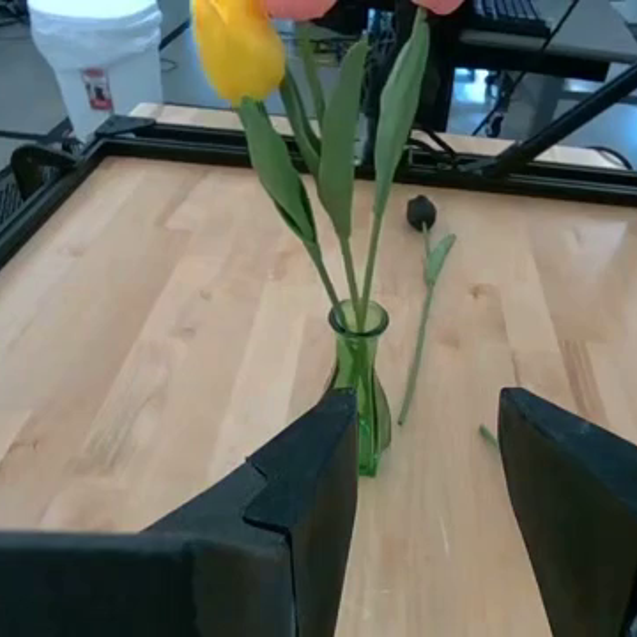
Prompt: How far is the yellow tulip at (237, 43) displaced sideways from the gripper fingers? (in centimeters) Answer in a sentence.
Response: The arm's lateral step to align the jaws with the yellow tulip at (237, 43) is 6.0 cm left.

Prompt: distance from camera to the yellow tulip at (237, 43)? (in centimeters) Answer in a sentence.
Response: From the lens, the yellow tulip at (237, 43) is about 20.1 cm away.

Prompt: Say whether I should move up or down, in my camera's view, to point at the yellow tulip at (237, 43). Answer in a sentence.
Response: Seen from the hand camera, aiming at the yellow tulip at (237, 43) calls for a shift up.

